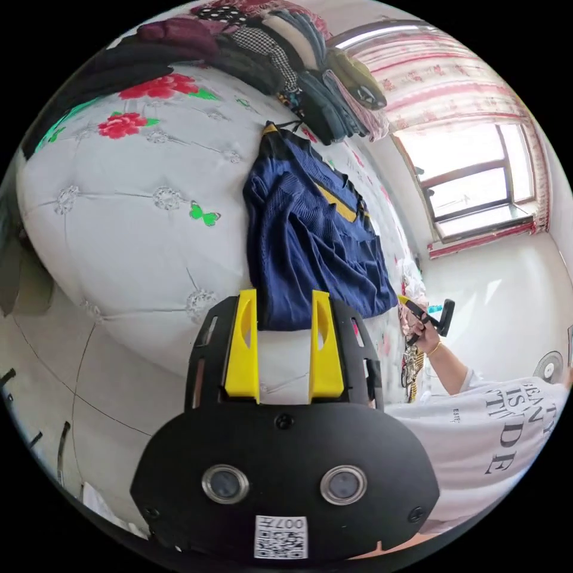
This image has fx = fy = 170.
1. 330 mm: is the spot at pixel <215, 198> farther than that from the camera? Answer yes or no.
no
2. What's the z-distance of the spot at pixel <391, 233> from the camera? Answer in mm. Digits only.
863
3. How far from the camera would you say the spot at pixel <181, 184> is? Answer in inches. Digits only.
5.2
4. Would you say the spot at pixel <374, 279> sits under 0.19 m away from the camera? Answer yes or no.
no
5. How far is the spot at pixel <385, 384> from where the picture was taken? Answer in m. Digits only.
0.406
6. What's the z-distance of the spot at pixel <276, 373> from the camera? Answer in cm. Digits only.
17.1
